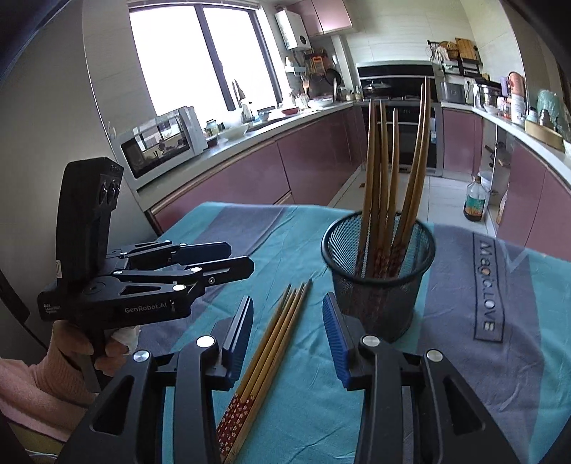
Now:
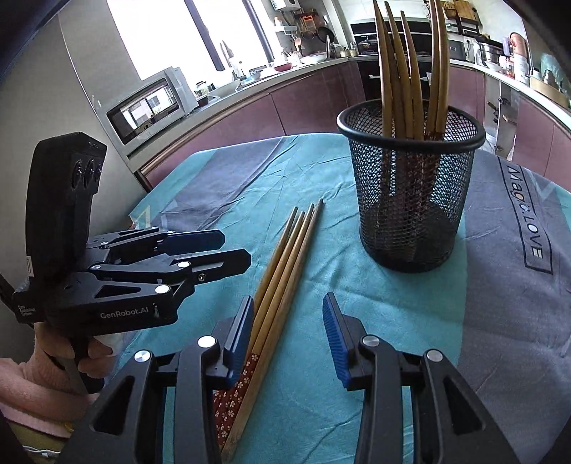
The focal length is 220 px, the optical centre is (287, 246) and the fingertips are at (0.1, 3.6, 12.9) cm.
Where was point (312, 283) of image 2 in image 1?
[296, 348]
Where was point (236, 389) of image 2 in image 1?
[238, 418]
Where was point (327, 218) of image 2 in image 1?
[314, 295]
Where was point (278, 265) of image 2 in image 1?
[273, 330]
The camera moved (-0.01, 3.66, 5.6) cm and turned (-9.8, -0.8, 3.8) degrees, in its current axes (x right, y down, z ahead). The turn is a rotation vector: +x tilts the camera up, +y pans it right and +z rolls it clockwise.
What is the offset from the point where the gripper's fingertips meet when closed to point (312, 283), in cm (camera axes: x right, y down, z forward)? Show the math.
In image 1: (296, 348)
Lens distortion: too large to triangulate
Depth ≈ 15.4 cm
Right of the camera = (x - centre x) · depth / focal length = (312 - 287) · 15.4 / 220 = 1.8 cm
Down from the camera = (y - centre y) · depth / focal length = (283 - 246) · 15.4 / 220 = 2.6 cm
Offset = (right, down, depth) - fingertips = (1.8, 2.6, 15.4) - (0.1, 3.6, 12.9) = (1.7, -1.0, 2.5) cm
Between the fingers? no
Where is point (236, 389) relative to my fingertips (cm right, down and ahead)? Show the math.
In image 1: (238, 418)
Lens distortion: too large to triangulate
Depth ≈ 11.1 cm
Right of the camera ≈ -3.1 cm
Down from the camera ≈ 8.7 cm
Offset = (right, down, depth) - fingertips = (-3.1, 8.7, 11.1) - (0.1, 3.6, 12.9) = (-3.2, 5.1, -1.8) cm
Between the fingers? no
